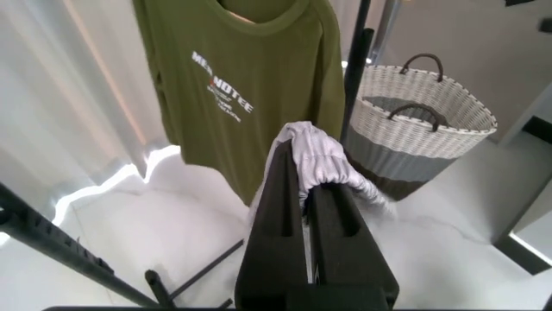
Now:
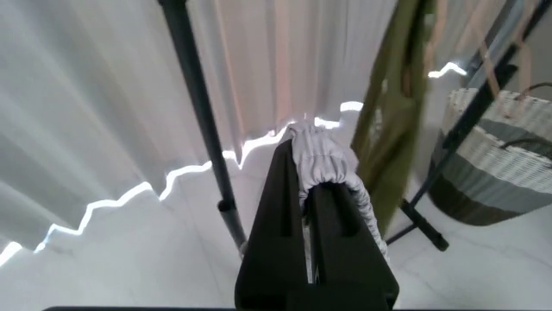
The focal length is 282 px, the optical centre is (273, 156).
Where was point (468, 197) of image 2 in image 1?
[375, 174]
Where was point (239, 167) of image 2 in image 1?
[144, 182]
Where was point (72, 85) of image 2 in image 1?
out of view
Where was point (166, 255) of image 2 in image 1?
[54, 298]
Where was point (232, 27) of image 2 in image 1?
[92, 21]
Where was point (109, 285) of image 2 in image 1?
out of view
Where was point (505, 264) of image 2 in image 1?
[419, 234]
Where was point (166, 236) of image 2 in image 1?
[54, 275]
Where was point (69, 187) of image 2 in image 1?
out of view
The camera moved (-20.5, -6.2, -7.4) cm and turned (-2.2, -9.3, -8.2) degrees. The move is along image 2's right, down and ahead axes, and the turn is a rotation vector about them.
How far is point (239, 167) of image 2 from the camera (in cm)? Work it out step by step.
Match in image 1: (144, 182)
Lens distortion: small
With the camera's turn undone = (144, 182) rotated by (2.2, 9.3, 8.2) degrees = (195, 156)
Parallax in x = 195 - 239 = -44 px
Pixels from centre = 195 - 273 = -78 px
Depth = (focal length × move right - pixels from centre × move ahead) / parallax = (282 × (-20.5) - (-78) × (-7.4)) / (-44) = (-5781 - 577.2) / (-44) = -6358.2 / (-44) = 144.5 cm
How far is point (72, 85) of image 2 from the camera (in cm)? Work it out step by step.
Match in image 1: out of view, so can't triangulate
Estimated depth ≈ 89.0 cm
